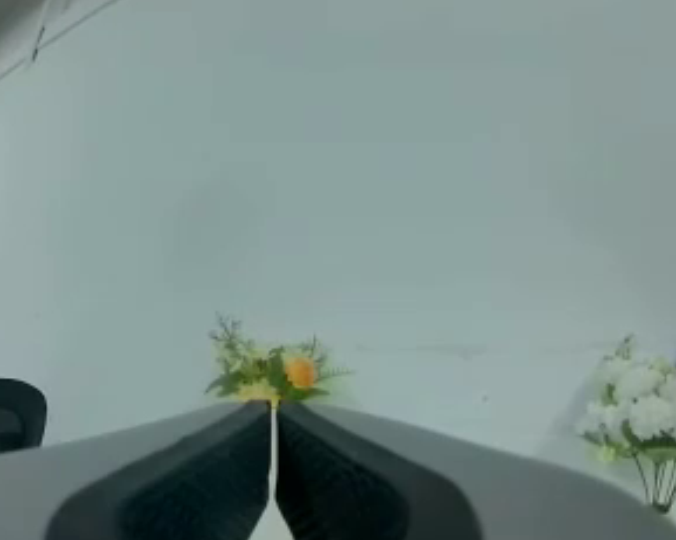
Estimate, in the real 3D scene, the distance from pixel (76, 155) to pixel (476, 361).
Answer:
42.2 in
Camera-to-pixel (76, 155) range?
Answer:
31.3 in
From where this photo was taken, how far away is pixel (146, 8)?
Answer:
32.2 in
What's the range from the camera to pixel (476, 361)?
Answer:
19.5 in
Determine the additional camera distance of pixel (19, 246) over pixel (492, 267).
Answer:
12.7 in
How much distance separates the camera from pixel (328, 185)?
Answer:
22.9 in
